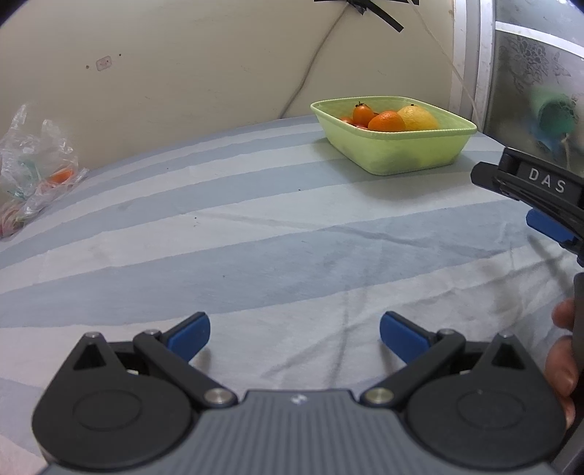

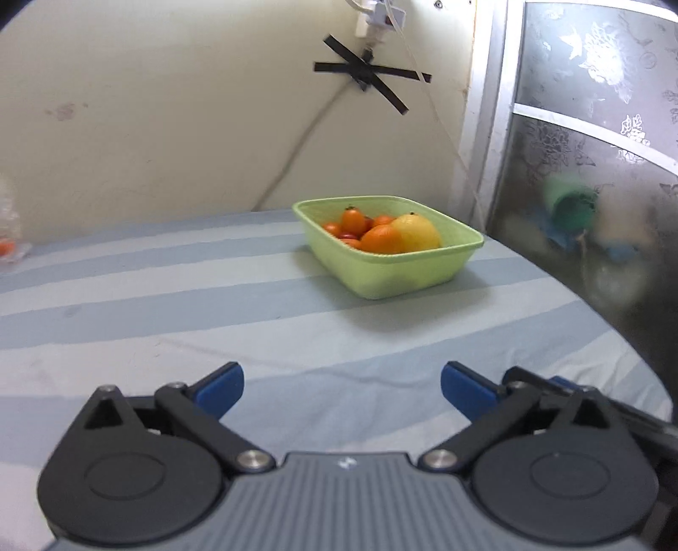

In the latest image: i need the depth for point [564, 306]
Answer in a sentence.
The estimated depth of point [564, 306] from the camera is 0.316 m.

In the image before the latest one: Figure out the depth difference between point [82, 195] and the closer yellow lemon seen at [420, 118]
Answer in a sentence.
With the yellow lemon seen at [420, 118] set to zero depth, point [82, 195] sits at 0.085 m.

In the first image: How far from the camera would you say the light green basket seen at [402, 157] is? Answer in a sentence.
From where the picture was taken, the light green basket seen at [402, 157] is about 0.244 m away.

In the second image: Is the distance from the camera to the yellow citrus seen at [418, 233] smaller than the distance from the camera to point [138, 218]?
yes

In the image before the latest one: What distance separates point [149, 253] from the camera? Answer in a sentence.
The photo places point [149, 253] at a depth of 0.214 m.

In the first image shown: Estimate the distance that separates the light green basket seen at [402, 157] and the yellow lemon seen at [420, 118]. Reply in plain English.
Straight-line distance, the light green basket seen at [402, 157] to the yellow lemon seen at [420, 118]: 0.069 m.

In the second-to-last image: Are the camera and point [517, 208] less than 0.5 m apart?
yes

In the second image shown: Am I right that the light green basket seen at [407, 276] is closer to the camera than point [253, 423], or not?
no

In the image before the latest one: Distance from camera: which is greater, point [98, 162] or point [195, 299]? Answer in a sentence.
As for point [98, 162] and point [195, 299], the farther away is point [98, 162].

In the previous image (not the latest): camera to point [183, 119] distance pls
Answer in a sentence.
Seen from the camera, point [183, 119] lies at a depth of 0.451 m.

